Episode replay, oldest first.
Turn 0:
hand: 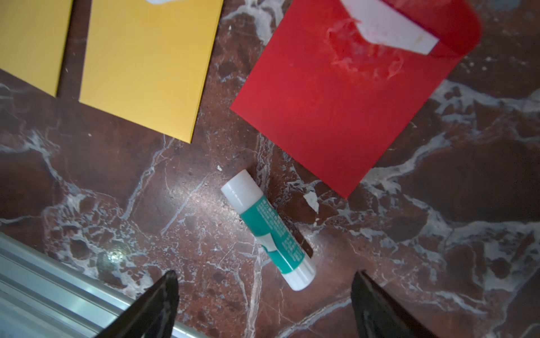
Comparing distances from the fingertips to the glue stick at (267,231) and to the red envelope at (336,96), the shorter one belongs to the glue stick.
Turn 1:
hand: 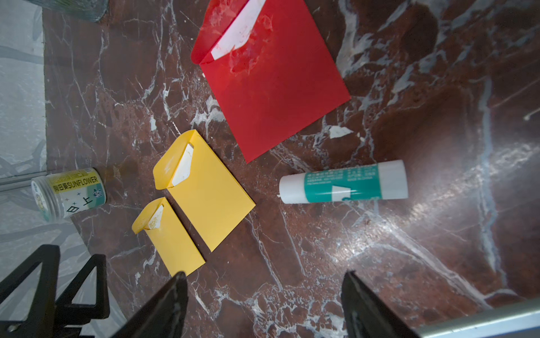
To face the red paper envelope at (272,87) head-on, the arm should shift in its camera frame up.
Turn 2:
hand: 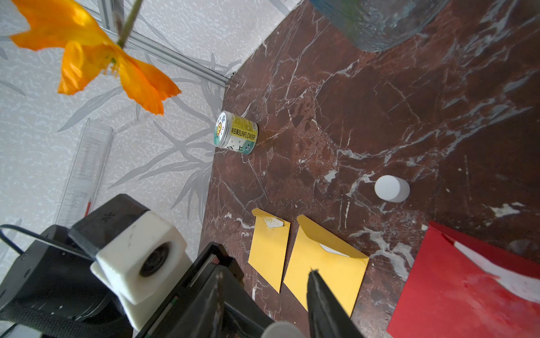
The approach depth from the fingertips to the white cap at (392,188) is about 0.096 metres.
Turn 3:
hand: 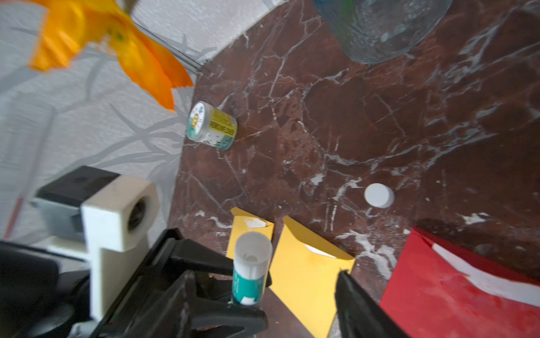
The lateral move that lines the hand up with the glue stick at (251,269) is 0.008 metres to the left.
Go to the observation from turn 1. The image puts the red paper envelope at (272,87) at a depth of 0.166 metres.
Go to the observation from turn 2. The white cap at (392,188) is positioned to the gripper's right.
